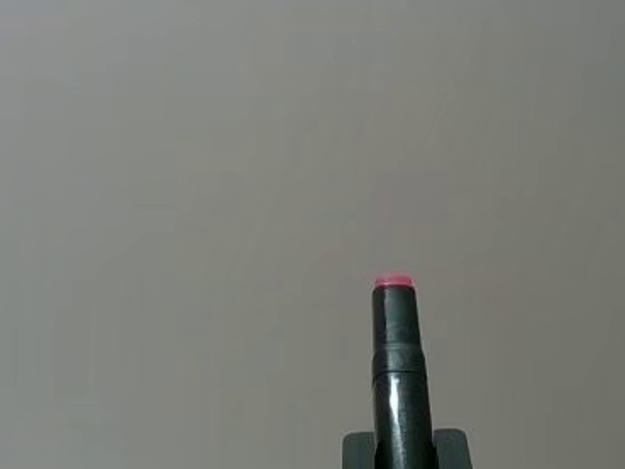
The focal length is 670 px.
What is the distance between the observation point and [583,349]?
0.295 m

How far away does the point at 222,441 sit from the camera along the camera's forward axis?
1.185 ft

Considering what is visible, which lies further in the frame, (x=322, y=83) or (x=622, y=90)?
(x=322, y=83)

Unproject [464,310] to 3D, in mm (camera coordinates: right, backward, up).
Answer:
(73, -312, -36)

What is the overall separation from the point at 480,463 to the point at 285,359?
11.0 cm

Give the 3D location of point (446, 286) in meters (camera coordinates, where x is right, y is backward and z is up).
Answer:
(0.064, -0.313, -0.025)

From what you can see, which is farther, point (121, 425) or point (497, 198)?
point (121, 425)

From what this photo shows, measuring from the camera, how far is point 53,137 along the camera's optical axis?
1.220 feet

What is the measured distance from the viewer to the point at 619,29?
0.905ft

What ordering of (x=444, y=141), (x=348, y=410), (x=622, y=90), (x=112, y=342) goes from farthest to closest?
(x=112, y=342) → (x=348, y=410) → (x=444, y=141) → (x=622, y=90)

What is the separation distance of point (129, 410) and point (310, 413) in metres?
0.105

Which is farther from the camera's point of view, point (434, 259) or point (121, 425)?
point (121, 425)

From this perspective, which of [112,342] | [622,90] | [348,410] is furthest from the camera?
[112,342]

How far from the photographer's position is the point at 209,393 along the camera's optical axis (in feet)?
1.183

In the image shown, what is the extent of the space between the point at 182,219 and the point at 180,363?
0.254 ft

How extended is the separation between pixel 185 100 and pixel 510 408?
22.1 cm

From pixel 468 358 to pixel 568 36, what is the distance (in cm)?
15.4

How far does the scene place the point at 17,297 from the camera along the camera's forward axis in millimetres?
391

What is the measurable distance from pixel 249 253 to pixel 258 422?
90mm

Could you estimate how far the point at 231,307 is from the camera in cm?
35.1

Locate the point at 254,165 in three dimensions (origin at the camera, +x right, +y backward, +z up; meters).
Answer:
(-0.028, -0.338, 0.034)

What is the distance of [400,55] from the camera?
309 millimetres

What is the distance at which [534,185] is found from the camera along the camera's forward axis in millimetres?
295
